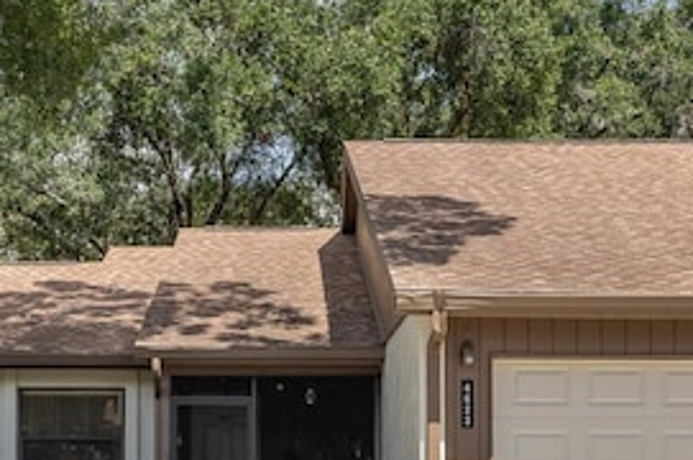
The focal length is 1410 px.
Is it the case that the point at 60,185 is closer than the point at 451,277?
No

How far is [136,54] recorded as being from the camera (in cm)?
2445

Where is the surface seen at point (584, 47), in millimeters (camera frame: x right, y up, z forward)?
(4322, 3330, 26063)

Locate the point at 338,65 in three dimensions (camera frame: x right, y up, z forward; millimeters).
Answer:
(-142, 2838, 24336)

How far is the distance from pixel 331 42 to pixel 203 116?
2.58 meters

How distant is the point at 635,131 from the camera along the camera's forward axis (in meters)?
26.4

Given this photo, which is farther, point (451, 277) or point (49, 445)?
point (49, 445)

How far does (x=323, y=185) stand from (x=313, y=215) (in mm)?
1417

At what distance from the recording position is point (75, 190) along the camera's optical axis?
1044 inches

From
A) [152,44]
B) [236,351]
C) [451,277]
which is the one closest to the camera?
[451,277]

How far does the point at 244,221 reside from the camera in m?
28.8

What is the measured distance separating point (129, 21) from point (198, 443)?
10.5 meters

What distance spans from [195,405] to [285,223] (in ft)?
43.1

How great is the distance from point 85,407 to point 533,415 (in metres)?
6.67

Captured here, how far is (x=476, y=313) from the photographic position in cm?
1125

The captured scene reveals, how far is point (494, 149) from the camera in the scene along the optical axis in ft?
56.0

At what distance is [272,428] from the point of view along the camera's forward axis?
1611cm

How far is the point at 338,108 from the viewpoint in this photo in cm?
2468

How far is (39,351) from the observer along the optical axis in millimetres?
15894

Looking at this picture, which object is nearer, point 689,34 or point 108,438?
point 108,438

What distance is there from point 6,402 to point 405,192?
17.6 feet

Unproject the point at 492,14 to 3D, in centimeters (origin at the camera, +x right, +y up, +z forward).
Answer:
(250, 373, 2460)

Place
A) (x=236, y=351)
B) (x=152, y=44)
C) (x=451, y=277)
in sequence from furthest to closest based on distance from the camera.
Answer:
(x=152, y=44), (x=236, y=351), (x=451, y=277)
